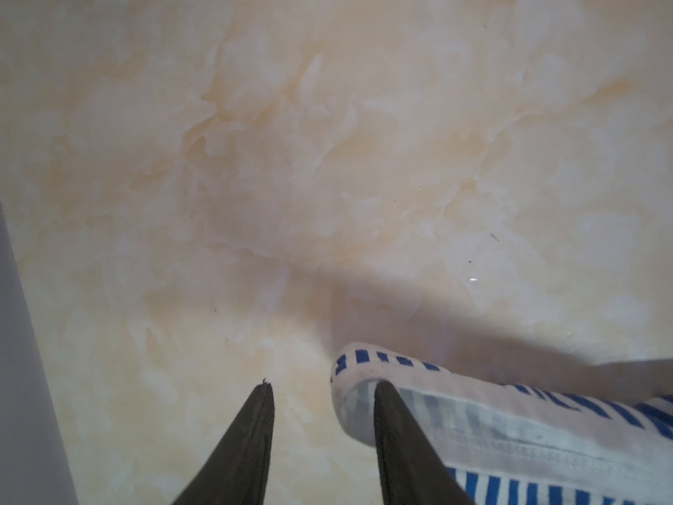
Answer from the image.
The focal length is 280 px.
the surface at (487, 63) distance from viewpoint:
123mm
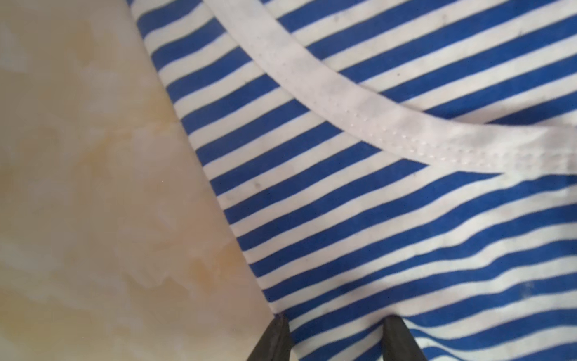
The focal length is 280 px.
the surface at (201, 241) distance from viewpoint:
103mm
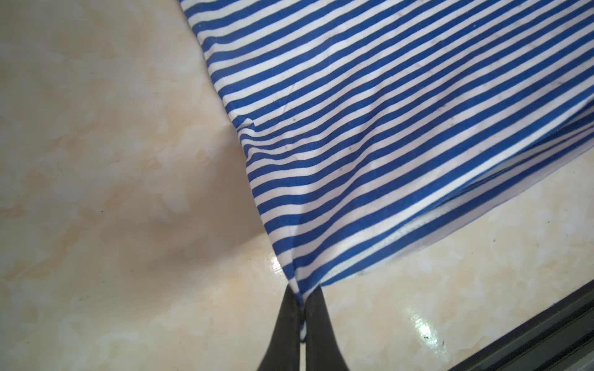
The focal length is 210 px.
the surface at (493, 70) distance from viewpoint:
127mm
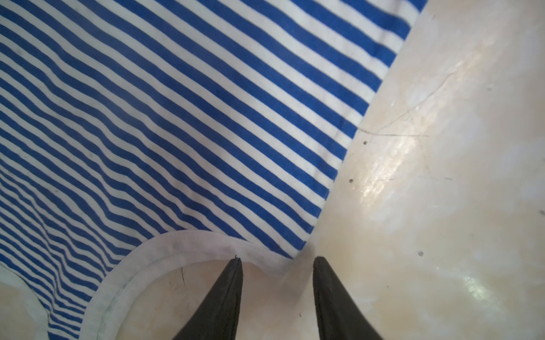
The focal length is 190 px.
the surface at (156, 226) distance from viewpoint:
120mm
